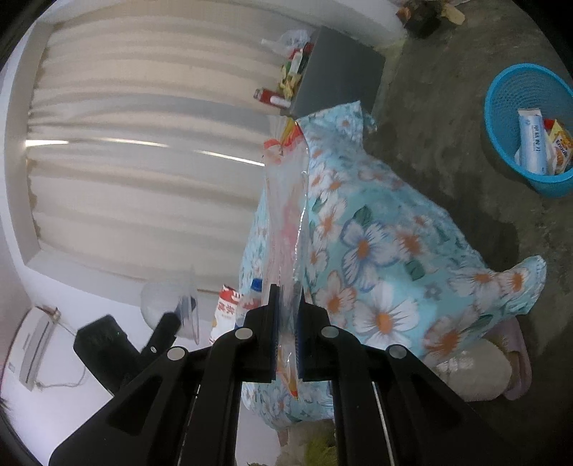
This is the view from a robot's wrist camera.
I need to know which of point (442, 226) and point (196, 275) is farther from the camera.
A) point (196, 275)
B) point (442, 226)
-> A
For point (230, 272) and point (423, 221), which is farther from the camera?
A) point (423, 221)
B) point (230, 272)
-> B
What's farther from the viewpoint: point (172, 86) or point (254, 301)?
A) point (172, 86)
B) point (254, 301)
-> A
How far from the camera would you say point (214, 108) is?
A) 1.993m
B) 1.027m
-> B
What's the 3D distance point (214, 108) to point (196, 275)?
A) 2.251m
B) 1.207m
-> B
